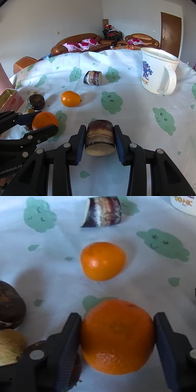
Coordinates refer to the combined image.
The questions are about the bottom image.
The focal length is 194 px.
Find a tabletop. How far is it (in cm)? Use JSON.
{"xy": [2, 242], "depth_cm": 20.5}
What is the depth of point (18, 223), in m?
0.232
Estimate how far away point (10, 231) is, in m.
0.220
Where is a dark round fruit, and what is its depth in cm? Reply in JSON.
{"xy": [1, 304], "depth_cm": 12.0}
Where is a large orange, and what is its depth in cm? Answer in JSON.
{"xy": [117, 336], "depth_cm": 9.7}
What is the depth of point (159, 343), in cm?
10.0
